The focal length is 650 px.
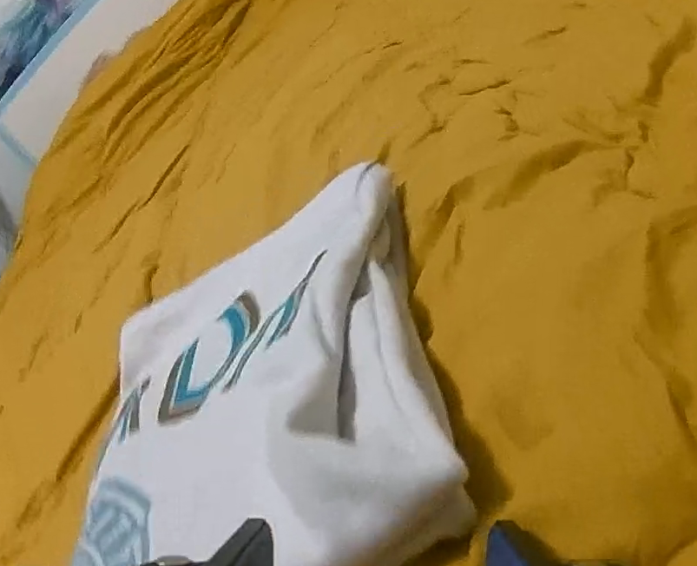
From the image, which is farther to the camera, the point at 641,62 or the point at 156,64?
the point at 156,64

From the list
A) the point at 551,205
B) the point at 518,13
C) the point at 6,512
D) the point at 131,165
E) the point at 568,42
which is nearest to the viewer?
the point at 551,205

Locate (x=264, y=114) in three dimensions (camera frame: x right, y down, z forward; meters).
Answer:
(-0.110, -0.223, 0.837)

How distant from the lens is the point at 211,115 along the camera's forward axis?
120.6cm

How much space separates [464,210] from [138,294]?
0.459m

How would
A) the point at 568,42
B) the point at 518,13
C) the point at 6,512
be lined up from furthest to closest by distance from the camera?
1. the point at 6,512
2. the point at 518,13
3. the point at 568,42

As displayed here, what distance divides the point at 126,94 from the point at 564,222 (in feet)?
5.300

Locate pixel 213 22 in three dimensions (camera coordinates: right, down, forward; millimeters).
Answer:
(-354, -689, 1596)

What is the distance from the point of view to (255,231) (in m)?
0.538

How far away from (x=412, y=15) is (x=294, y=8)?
793mm

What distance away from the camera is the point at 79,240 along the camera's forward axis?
132.9 cm

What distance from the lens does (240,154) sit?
0.767 m

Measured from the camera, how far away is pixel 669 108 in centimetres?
25.7

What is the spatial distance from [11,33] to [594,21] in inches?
85.47

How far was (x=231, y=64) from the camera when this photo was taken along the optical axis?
1.433 metres

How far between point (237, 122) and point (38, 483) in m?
0.587

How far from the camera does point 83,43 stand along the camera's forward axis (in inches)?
77.13

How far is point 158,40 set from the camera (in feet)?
5.396

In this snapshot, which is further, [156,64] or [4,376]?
[156,64]

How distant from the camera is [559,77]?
341 millimetres

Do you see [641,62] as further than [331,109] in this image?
No

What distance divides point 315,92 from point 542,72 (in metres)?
0.394

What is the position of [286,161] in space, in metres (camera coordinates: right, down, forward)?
(-0.059, -0.116, 0.614)
